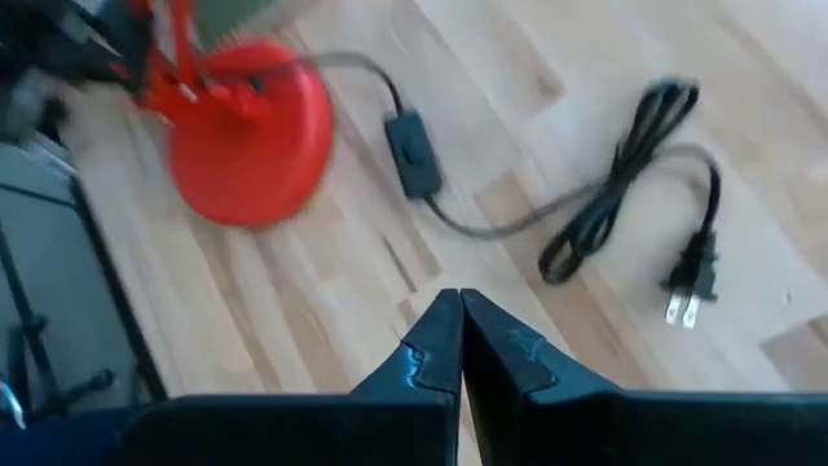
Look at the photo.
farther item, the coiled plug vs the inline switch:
The inline switch.
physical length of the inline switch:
70 millimeters.
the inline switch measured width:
26 millimeters.
